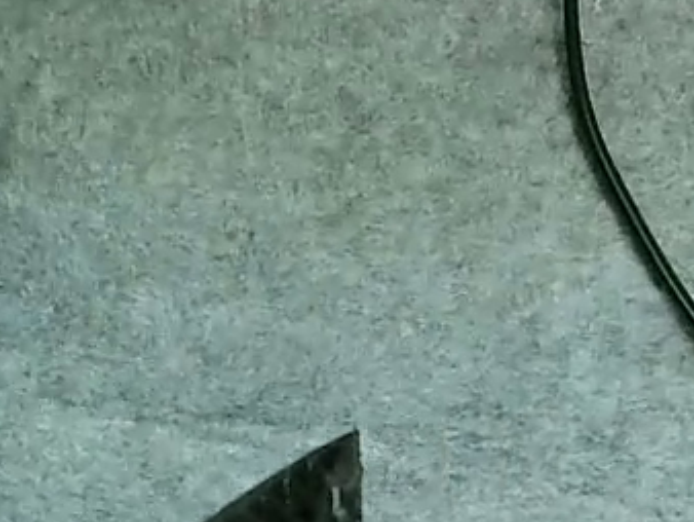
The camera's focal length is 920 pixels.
lens-to-spot at (676,23) distance - 223 mm.
real distance the spot at (653,461) to the spot at (5,305) - 171 mm.
the spot at (317,220) observed depth - 236 mm.
the spot at (60,185) → the spot at (91,393) length - 54 mm.
viewer distance to the spot at (60,185) - 245 mm.
